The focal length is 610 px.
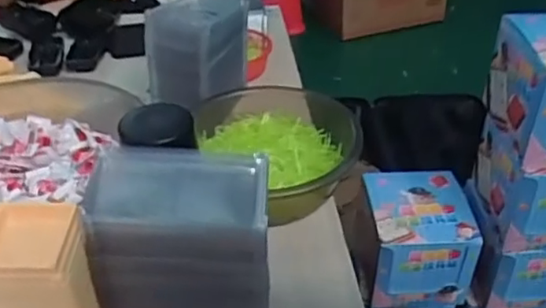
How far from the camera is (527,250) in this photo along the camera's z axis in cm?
83.7

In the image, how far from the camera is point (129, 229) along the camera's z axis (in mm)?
467

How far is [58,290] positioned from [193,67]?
15.41 inches

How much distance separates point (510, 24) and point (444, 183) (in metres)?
0.256

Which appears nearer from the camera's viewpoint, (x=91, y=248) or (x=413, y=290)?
(x=91, y=248)

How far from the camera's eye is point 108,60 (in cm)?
105.4

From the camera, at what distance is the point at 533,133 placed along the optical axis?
74.2 centimetres

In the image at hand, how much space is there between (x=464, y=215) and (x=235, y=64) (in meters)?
0.406

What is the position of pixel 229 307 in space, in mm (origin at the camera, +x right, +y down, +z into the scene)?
(-37, 132, 513)

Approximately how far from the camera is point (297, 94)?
2.635 ft

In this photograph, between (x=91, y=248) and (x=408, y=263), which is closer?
(x=91, y=248)

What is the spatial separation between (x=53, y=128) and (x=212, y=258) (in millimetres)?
394

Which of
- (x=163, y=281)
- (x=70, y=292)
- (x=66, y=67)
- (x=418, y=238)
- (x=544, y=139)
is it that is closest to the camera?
(x=70, y=292)

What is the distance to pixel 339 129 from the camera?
2.805 ft

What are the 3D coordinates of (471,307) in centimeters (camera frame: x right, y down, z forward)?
(31.0, 24.0, 92.5)

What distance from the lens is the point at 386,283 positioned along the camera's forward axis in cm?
89.0

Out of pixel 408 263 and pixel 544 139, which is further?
pixel 408 263

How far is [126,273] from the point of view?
0.490 meters

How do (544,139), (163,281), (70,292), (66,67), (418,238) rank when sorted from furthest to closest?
1. (66,67)
2. (418,238)
3. (544,139)
4. (163,281)
5. (70,292)

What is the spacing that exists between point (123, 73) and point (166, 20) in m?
0.304

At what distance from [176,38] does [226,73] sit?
177 mm

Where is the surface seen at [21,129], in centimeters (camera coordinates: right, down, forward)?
(-31.1, -2.9, 76.9)

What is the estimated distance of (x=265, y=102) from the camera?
31.82 inches
